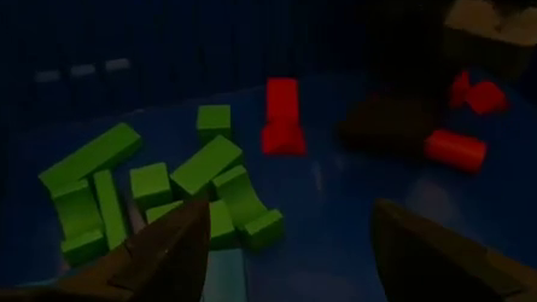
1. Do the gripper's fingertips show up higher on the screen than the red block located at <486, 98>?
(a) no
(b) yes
a
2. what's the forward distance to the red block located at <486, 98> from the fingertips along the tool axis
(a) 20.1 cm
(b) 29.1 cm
b
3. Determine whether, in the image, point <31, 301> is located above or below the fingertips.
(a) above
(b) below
b
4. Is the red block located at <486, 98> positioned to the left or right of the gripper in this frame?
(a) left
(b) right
b
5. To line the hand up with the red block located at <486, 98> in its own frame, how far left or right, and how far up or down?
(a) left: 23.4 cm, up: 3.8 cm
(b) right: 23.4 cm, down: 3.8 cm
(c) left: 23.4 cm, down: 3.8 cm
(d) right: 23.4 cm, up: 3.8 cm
b
